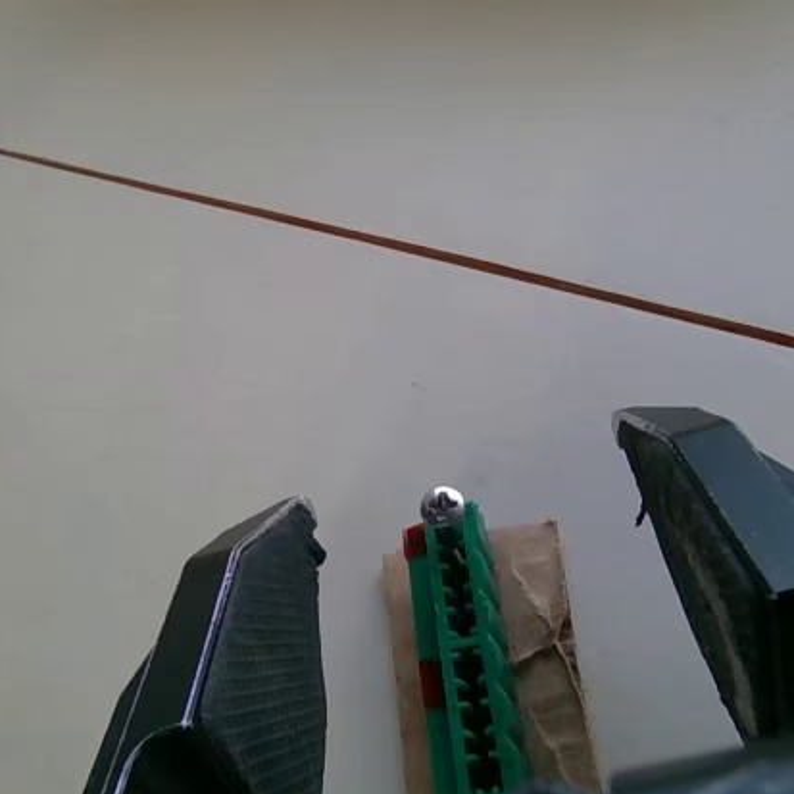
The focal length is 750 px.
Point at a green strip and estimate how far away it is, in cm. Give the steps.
Location: (468, 656)
Edges: (417, 650), (505, 640)
Apparent size = √((505 − 417)² + (650 − 640)²) = 89 px
Physical size ≈ 1.2 cm
Depth = focal length × physical size ÷ apparent size = 750 × 1.2 ÷ 89 = 10.1 cm
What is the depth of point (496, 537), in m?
0.111
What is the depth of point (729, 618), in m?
0.070
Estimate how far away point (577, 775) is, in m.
0.095
